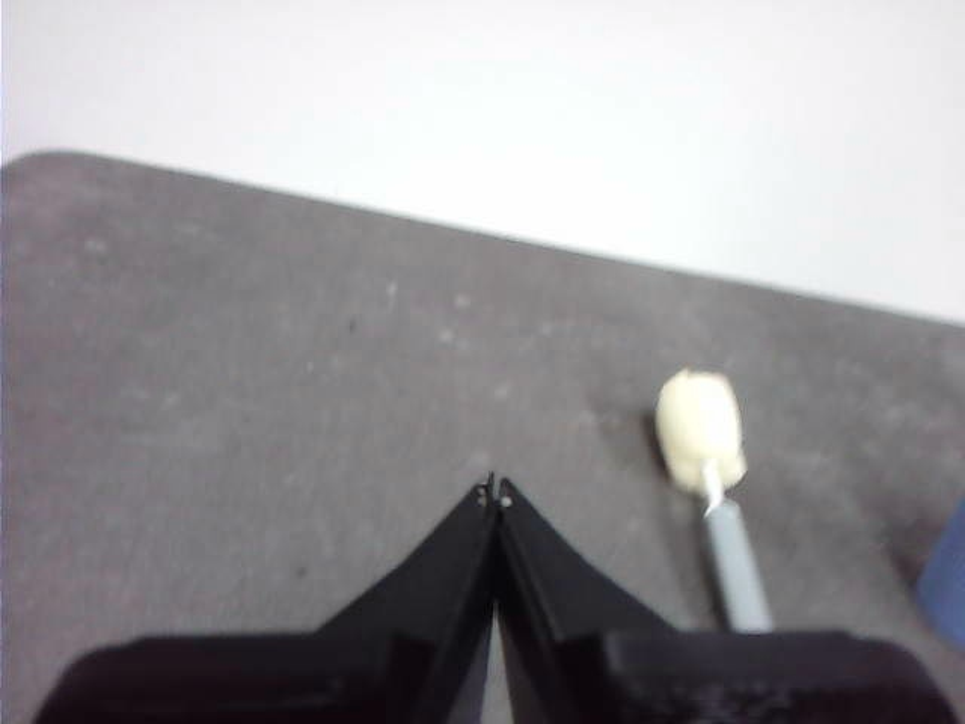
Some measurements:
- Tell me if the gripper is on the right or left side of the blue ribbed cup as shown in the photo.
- Left.
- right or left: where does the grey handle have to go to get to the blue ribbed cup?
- Right.
